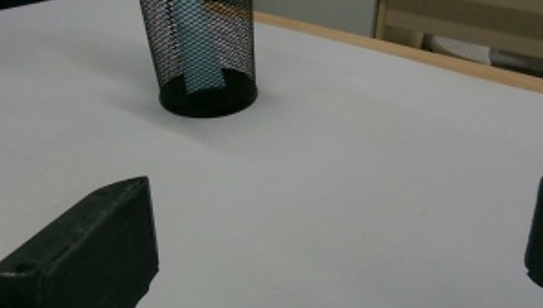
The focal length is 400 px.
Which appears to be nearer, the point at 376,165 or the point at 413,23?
the point at 376,165

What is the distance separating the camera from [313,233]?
21.6 centimetres

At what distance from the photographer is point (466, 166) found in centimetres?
26.2

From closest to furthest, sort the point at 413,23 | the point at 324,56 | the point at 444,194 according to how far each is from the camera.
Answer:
1. the point at 444,194
2. the point at 324,56
3. the point at 413,23

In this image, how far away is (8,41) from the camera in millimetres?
464

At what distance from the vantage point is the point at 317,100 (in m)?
0.345

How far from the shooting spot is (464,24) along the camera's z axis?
4.340 feet

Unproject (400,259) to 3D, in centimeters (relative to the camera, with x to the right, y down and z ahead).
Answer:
(6.7, 5.4, 20.0)

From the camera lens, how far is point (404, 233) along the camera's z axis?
0.704 ft

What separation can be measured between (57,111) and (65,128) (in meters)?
0.030

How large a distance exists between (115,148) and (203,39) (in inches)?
3.85

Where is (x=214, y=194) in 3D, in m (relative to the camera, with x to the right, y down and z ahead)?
(-0.034, 0.025, 0.245)

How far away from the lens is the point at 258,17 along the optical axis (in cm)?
61.6

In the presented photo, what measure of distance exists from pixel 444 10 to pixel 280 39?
110.8 cm

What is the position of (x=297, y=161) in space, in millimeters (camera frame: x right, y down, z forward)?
(18, 5, 271)

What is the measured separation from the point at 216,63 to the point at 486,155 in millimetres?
207

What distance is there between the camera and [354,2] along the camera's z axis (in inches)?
58.56

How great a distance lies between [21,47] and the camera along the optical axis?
450mm

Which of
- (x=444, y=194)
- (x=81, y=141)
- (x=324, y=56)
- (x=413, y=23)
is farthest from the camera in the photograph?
(x=413, y=23)

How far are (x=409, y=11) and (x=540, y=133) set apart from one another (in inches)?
49.59

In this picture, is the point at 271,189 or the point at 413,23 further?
the point at 413,23

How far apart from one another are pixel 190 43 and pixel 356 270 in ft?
0.631

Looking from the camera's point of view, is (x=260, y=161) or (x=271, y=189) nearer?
(x=271, y=189)
